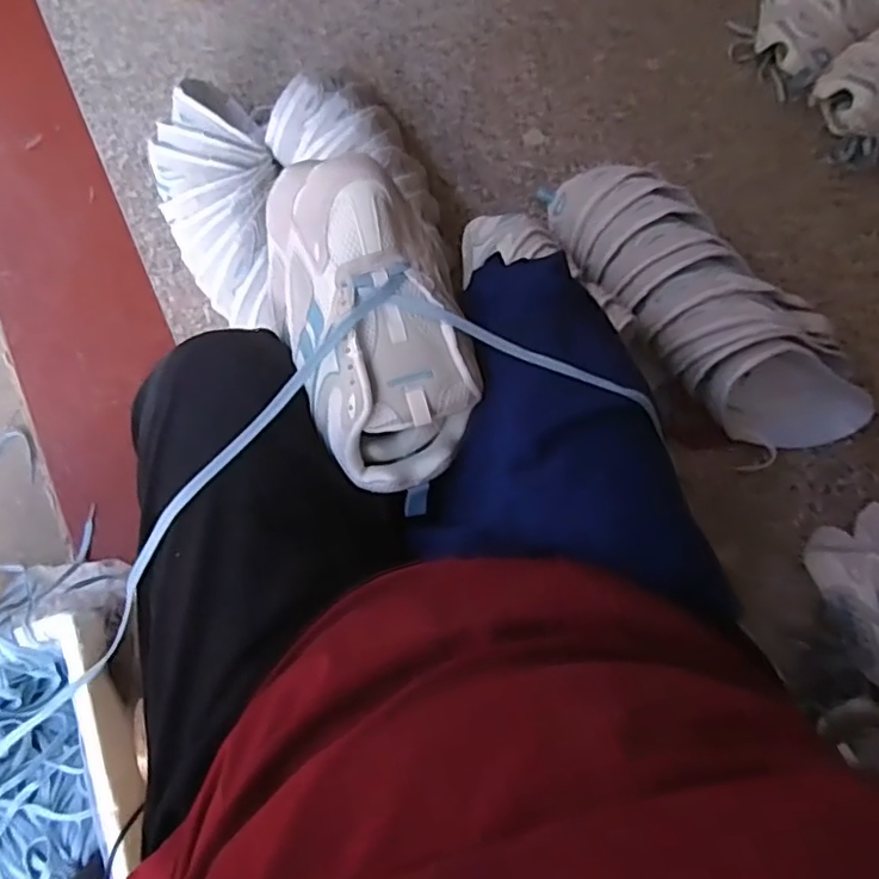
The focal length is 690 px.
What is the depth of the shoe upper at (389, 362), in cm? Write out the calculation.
Edge pixels: (308, 161), (409, 492)
True size ≈ 24.1 cm
Size in pixels = √((409 - 308)² + (492 - 161)²) = 346 px
Depth = focal length × true size / size in pixels = 690 × 24.1 / 346 = 48.1 cm
